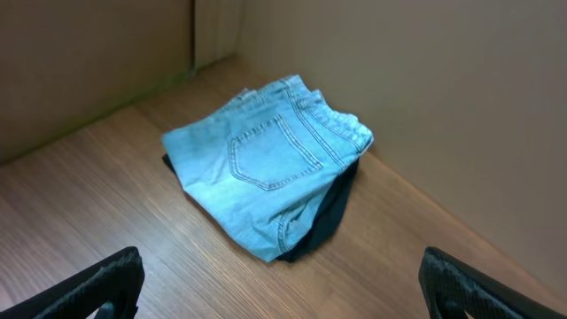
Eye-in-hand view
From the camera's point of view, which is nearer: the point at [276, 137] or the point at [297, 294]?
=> That would be the point at [297, 294].
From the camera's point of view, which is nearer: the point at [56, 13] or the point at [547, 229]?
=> That would be the point at [56, 13].
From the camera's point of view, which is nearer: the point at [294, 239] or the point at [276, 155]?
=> That would be the point at [294, 239].
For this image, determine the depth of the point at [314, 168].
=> Roughly 47.0 centimeters.
